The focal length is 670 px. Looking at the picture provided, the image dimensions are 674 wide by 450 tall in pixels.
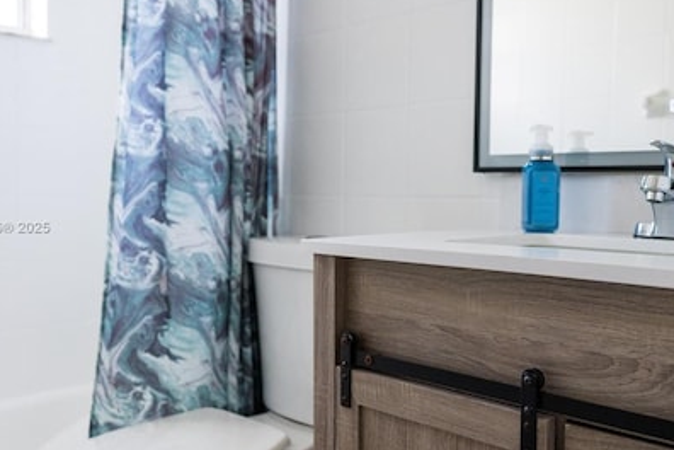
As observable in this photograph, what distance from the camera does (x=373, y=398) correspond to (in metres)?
0.92

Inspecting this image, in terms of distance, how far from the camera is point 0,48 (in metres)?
1.94

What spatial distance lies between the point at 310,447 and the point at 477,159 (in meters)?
0.67

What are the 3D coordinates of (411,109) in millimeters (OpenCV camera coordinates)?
(165, -254, 1477)

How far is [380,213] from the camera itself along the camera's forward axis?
1.55 meters

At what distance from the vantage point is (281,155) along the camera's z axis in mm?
1819

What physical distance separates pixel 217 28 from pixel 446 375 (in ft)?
3.30

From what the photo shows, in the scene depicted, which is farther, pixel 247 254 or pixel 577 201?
pixel 247 254

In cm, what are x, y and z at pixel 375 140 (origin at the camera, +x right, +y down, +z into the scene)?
(9, -20, 156)

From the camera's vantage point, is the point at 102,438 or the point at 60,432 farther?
the point at 60,432

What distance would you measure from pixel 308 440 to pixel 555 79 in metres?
0.86

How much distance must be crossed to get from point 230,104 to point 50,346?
3.36ft

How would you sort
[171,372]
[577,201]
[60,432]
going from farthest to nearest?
[60,432] > [171,372] > [577,201]

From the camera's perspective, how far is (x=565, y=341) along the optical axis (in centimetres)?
74

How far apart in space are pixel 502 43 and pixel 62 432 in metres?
1.60

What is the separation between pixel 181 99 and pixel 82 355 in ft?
3.49

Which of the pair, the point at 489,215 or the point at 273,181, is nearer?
the point at 489,215

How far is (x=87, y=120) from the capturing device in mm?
2123

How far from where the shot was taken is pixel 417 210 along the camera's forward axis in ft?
4.83

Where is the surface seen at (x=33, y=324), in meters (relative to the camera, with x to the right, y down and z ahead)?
(-0.90, 0.30, 2.05)

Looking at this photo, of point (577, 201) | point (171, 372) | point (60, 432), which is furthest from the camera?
point (60, 432)

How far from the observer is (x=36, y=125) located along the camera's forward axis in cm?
201

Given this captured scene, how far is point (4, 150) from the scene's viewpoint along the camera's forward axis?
1.96m
